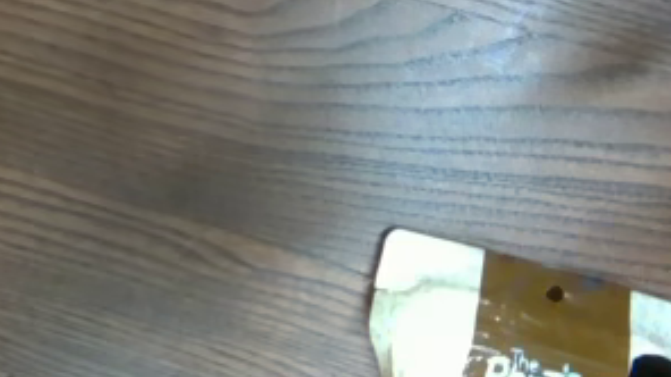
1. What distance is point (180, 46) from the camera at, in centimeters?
31.9cm.
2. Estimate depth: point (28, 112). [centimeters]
31.9cm.
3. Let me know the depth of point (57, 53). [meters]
0.315m.
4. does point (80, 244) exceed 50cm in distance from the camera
No.
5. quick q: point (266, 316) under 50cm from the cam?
Yes.
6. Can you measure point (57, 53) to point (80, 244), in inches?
3.4in.
